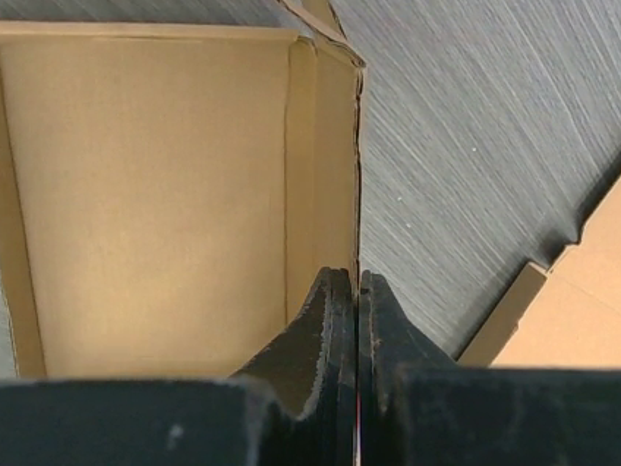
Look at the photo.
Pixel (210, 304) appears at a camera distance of 13.4 inches.
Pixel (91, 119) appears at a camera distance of 10.9 inches.
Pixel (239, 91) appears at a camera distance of 11.4 inches.
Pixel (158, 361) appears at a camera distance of 13.5 inches.
